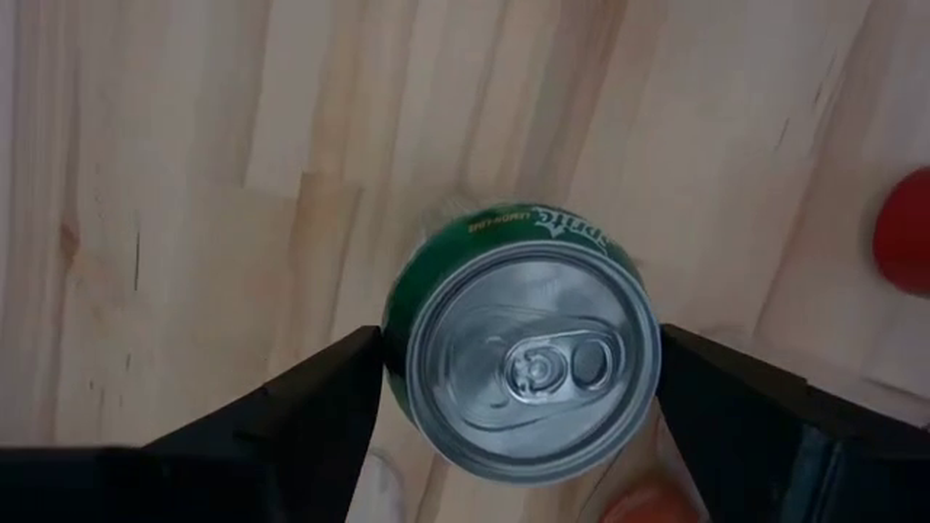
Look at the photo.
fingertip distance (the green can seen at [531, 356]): 1.3 cm
